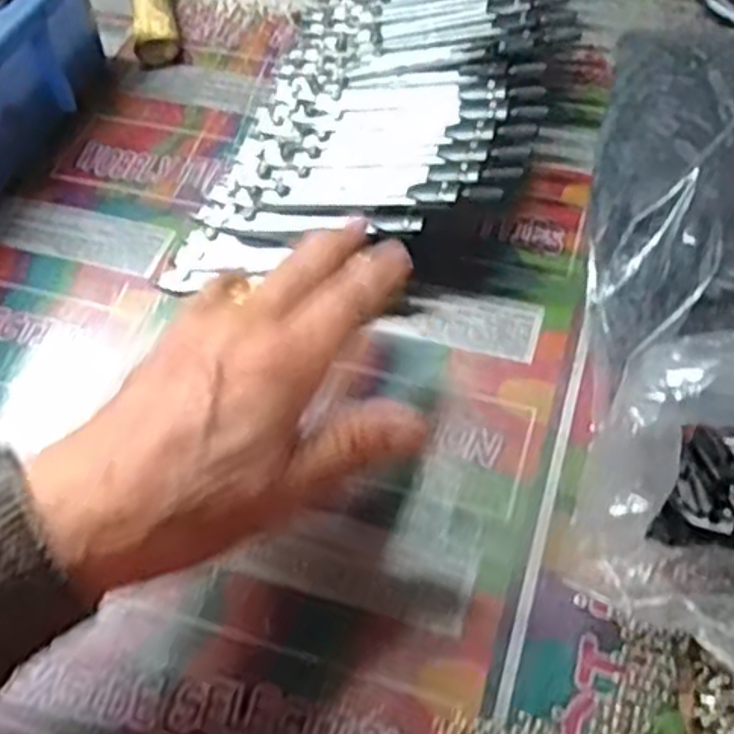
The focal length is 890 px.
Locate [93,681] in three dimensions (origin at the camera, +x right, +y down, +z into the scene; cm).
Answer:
(-9.2, 10.5, 31.9)

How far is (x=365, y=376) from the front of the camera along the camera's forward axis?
377 mm

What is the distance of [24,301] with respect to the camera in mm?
413

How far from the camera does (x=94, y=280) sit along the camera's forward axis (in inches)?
16.34

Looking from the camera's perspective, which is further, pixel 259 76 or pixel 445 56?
pixel 259 76

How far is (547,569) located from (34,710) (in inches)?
7.02

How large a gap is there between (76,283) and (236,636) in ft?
0.605

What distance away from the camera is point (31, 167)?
460mm

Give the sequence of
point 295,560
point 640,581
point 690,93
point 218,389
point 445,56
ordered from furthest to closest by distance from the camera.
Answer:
point 445,56
point 690,93
point 295,560
point 640,581
point 218,389

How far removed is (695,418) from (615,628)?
8.6 centimetres

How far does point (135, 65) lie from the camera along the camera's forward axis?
50.5 centimetres

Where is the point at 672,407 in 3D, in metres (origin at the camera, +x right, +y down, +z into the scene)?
(0.091, 0.012, 0.264)

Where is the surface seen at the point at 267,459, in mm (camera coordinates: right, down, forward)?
(-28, 26, 263)

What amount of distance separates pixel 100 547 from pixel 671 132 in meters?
0.275

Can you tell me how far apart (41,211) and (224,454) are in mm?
244

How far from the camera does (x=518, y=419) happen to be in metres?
0.358

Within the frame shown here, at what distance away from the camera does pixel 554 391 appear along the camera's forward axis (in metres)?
0.363

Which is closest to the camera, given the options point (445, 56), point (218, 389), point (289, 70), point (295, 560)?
point (218, 389)

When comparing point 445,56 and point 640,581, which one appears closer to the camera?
point 640,581

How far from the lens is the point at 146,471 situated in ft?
0.830

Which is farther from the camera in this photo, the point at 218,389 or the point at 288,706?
the point at 288,706

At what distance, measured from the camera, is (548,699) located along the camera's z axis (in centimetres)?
30.1

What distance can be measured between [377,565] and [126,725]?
0.097 metres
